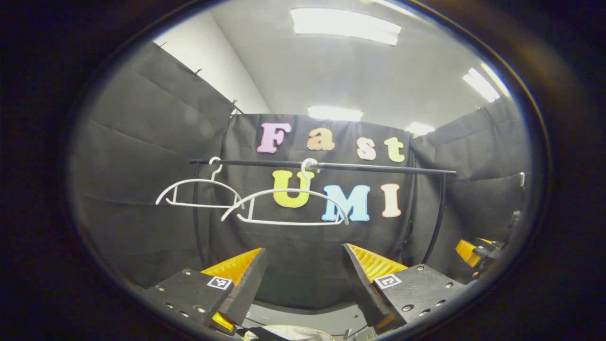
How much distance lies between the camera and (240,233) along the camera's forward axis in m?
1.002

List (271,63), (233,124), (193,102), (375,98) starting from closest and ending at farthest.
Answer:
(193,102), (233,124), (271,63), (375,98)

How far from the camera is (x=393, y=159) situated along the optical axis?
1.155 meters

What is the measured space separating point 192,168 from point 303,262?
1.130 m

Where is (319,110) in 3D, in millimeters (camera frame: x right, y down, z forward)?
(397, -1597, 3165)

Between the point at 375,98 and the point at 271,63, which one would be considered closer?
the point at 271,63

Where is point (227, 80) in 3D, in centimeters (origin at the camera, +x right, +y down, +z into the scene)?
(-103.4, -143.7, 153.2)

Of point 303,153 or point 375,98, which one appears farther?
point 375,98

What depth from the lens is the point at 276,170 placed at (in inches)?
47.15

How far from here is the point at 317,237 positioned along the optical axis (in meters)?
1.001

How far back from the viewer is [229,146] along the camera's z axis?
4.099ft

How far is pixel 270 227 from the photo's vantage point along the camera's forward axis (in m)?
1.030

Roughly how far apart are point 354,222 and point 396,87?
2.646 m

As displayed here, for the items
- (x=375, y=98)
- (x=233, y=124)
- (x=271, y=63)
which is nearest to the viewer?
(x=233, y=124)

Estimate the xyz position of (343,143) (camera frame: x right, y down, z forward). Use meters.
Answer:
(0.362, -0.283, 1.259)

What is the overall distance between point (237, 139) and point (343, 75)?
2.148 metres

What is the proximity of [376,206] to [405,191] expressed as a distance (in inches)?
12.67

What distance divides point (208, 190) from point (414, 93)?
136.57 inches

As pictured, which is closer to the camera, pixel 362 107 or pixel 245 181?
pixel 245 181

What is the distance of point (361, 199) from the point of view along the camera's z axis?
3.558 ft

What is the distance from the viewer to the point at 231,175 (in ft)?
3.754

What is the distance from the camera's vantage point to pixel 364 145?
1196 millimetres

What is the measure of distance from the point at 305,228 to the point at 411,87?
2976 mm
